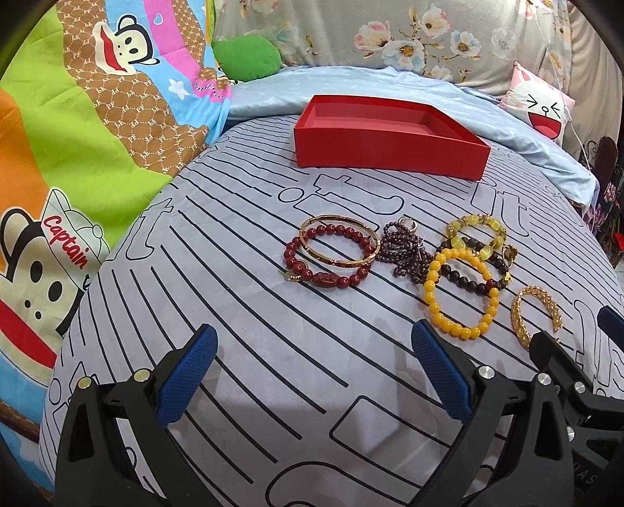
[INFO] camera depth of the spot at (x=384, y=199): 221mm
[INFO] estimated 3D distance, the spot at (x=409, y=128) to the spot at (x=384, y=199): 268mm
[INFO] depth at the spot at (x=311, y=331): 136mm
